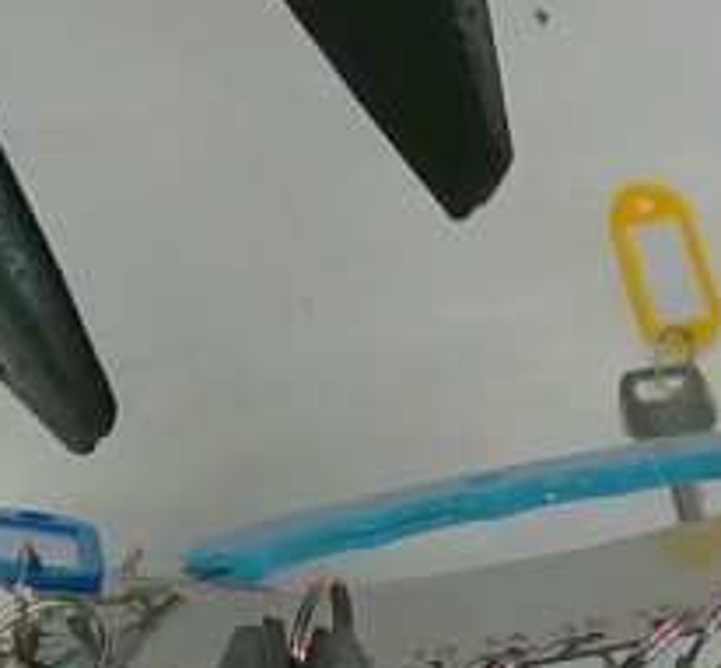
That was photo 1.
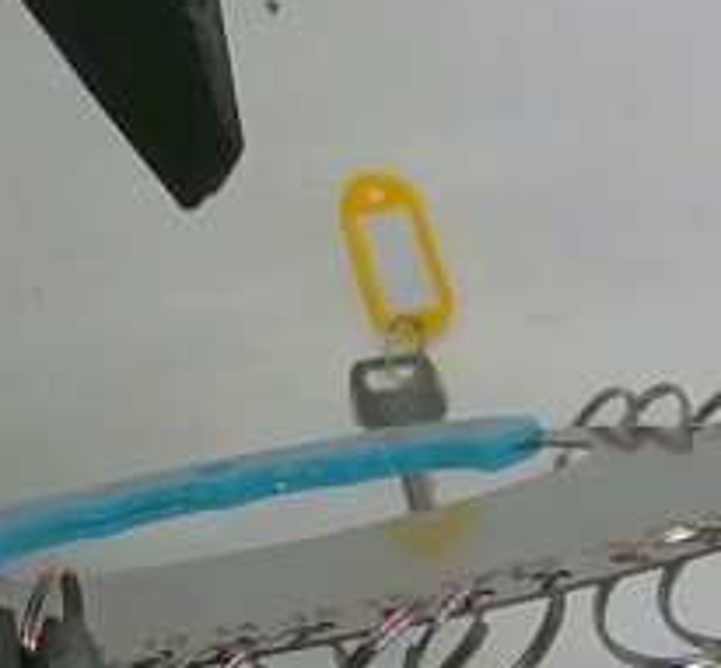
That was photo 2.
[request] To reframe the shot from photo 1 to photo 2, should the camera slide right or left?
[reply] right
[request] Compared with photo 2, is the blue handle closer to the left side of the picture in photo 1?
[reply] no
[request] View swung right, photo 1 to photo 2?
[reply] yes
